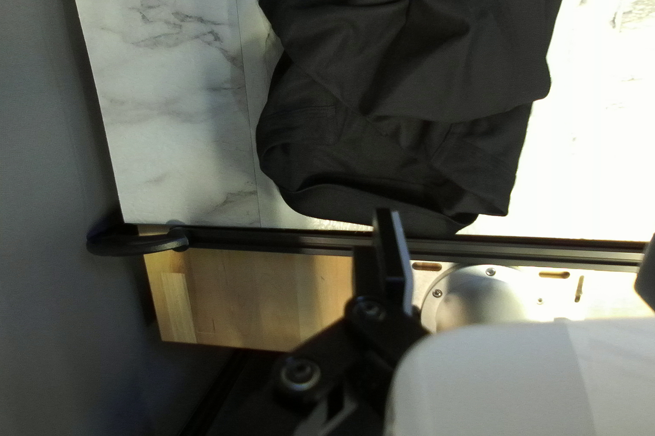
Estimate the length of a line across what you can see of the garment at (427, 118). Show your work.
Actual size ≈ 21.4 cm
Edges: (260, 118), (528, 118)
Apparent size = 528 − 260 = 268 px
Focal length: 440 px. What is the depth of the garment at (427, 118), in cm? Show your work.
Distance from the camera = focal length × actual size ÷ apparent size = 440 × 21.4 ÷ 268 = 35.1 cm
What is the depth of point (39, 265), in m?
0.417
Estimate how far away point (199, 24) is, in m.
0.391
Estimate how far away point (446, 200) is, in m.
0.368
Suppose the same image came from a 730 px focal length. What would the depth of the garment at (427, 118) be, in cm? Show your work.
Distance from the camera = focal length × actual size ÷ apparent size = 730 × 21.4 ÷ 268 = 58.3 cm
